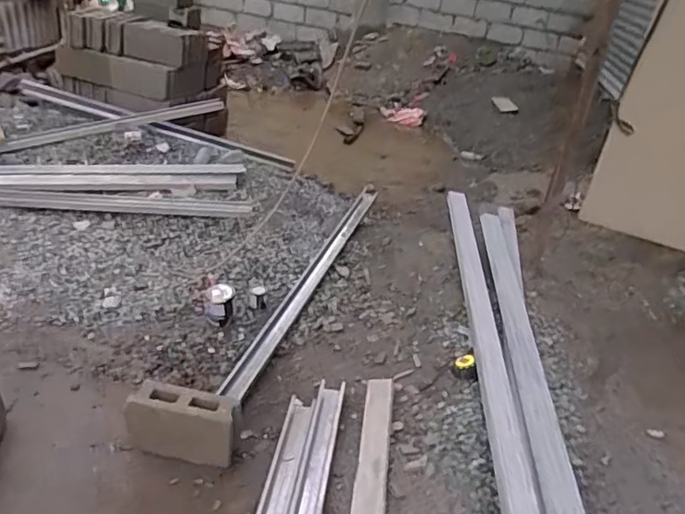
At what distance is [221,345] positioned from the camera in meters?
2.051

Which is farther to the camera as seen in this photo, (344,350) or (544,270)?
(544,270)

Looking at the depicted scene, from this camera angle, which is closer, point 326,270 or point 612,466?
point 612,466

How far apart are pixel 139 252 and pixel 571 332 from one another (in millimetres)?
1889

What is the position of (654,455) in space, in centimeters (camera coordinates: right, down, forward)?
(91.3, 58.0, 163.8)

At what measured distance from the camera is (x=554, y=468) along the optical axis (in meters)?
1.397

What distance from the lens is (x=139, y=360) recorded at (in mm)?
1966

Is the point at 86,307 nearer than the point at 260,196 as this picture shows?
Yes

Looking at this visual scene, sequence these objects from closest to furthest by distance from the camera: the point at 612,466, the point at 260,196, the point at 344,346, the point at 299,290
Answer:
the point at 612,466 < the point at 344,346 < the point at 299,290 < the point at 260,196

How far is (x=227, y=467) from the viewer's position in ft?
5.229

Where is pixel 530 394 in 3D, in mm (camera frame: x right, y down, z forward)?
(548, 402, 1637)

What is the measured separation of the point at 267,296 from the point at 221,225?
0.632m

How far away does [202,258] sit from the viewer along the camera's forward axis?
2545 millimetres

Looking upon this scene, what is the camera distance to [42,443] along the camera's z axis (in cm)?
169.9

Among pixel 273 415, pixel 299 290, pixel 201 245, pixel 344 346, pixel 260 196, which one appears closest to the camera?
pixel 273 415

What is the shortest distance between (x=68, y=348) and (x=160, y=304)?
1.299 ft

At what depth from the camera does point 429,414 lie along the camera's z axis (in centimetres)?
170.3

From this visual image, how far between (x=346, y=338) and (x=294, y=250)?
60.7 cm

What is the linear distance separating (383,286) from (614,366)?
92.8cm

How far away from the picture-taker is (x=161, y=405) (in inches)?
61.73

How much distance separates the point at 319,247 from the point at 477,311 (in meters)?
0.843

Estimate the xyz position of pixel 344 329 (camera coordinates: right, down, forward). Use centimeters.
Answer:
(0.9, 27.9, 216.6)

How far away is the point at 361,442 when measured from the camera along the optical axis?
1613 mm
